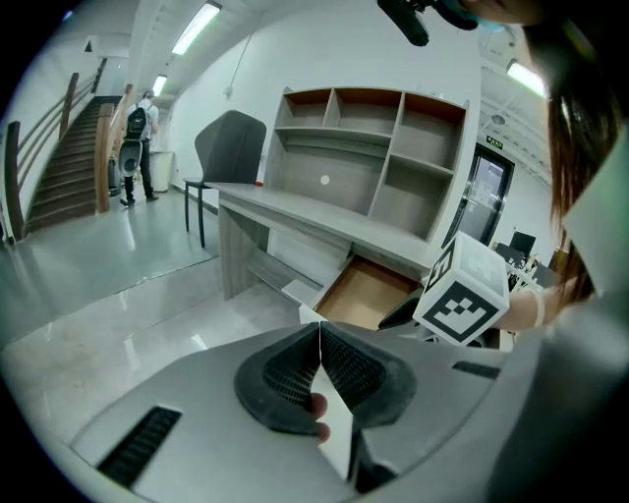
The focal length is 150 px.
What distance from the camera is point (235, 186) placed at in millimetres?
624

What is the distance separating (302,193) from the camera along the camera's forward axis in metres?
0.83

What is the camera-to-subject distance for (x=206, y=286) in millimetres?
793

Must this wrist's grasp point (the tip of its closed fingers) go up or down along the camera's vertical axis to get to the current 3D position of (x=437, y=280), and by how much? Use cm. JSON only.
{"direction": "up", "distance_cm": 2.6}

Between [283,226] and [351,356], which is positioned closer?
[351,356]

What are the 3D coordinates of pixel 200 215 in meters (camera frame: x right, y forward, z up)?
(-0.693, 0.750, 0.210)

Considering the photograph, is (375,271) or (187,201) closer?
(375,271)

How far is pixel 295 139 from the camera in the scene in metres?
0.73

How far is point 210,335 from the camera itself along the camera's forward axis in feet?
2.09

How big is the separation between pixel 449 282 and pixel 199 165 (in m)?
2.37

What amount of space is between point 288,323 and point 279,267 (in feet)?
1.19

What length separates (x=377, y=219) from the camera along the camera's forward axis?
2.143ft

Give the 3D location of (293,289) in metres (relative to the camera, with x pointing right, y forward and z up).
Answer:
(-0.111, 0.733, -0.198)

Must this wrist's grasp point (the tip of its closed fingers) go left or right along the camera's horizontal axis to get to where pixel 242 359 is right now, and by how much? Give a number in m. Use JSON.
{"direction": "left", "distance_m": 0.040}

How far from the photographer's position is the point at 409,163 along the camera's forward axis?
0.47 metres

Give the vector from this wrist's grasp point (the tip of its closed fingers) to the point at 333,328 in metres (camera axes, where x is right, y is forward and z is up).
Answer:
(0.005, -0.012, -0.002)

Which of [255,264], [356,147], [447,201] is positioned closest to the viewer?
[447,201]

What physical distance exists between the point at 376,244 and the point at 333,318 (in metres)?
0.18

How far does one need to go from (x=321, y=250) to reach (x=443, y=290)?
314 mm

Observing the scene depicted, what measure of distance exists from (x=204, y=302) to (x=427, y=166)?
134.5cm

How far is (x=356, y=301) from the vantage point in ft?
1.12

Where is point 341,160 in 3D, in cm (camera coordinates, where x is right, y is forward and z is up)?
(13.1, 67.0, 45.0)

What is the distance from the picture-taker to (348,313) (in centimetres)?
31.6

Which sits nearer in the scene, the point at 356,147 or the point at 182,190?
the point at 356,147

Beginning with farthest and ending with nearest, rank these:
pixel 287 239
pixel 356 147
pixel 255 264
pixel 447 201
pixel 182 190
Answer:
pixel 182 190 → pixel 287 239 → pixel 255 264 → pixel 356 147 → pixel 447 201

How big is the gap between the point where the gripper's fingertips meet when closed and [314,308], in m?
0.18

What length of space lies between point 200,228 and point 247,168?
1.555 feet
